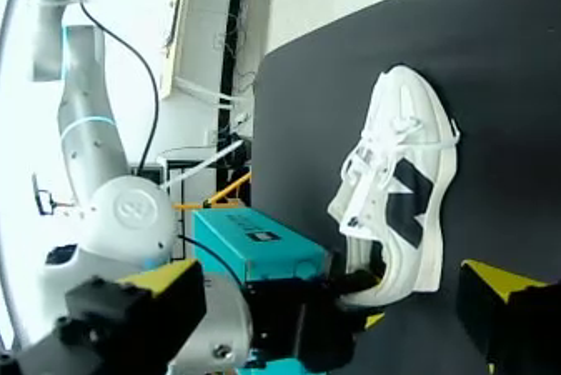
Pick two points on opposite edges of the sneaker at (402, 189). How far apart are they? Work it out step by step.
Physical size ≈ 11.8 cm
Edges: (342, 181), (443, 195)
Size in the image = √((443 − 342)² + (195 − 181)²) = 102 px
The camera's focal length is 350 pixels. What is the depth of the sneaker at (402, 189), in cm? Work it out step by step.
Distance = focal length × physical size / size in the image = 350 × 11.8 / 102 = 40.5 cm
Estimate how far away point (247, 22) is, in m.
3.233
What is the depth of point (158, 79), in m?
2.994
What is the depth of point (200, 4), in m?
3.237
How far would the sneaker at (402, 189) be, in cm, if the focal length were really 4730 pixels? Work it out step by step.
Distance = focal length × physical size / size in the image = 4730 × 11.8 / 102 = 547.2 cm
